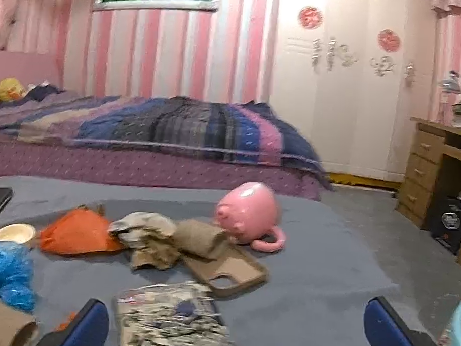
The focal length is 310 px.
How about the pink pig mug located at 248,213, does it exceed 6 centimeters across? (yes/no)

Yes.

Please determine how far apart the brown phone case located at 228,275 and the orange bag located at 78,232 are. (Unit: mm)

Approximately 192 millimeters.

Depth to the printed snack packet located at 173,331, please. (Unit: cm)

Approximately 24.0 centimeters.

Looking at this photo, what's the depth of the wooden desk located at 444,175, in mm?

Approximately 1717 millimeters.

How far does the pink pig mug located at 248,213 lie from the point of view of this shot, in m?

Approximately 0.404 meters.

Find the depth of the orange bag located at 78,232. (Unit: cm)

Approximately 34.9 centimeters.

